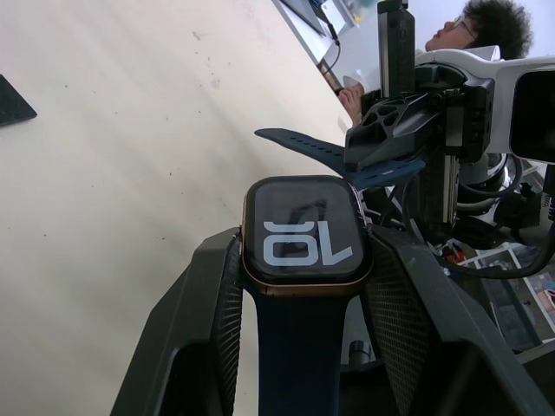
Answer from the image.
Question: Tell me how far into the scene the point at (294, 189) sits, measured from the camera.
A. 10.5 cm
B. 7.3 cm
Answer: A

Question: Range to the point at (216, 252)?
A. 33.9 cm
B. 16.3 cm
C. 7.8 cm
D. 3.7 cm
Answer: C

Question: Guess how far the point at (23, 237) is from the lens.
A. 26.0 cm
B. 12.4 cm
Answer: B

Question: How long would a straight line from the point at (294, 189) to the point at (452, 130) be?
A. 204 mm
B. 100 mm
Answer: B

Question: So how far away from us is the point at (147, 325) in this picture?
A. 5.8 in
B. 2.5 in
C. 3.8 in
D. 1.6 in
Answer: B

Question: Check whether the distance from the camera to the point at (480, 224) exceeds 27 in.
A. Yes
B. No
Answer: B

